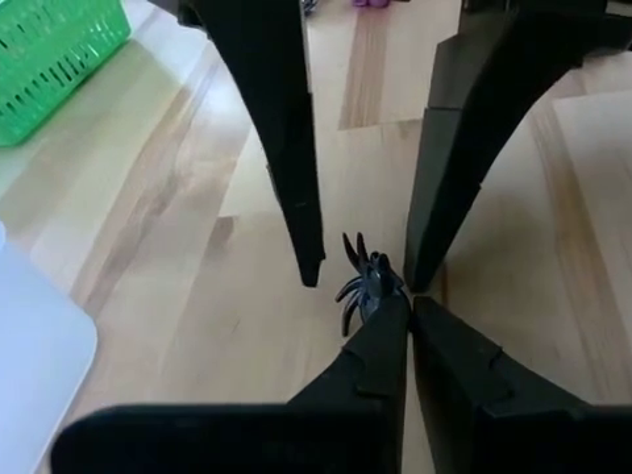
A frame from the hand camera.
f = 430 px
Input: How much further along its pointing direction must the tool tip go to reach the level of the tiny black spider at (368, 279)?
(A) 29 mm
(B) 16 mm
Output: (B)
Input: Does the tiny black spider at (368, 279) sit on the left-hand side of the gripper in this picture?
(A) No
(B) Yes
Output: (B)
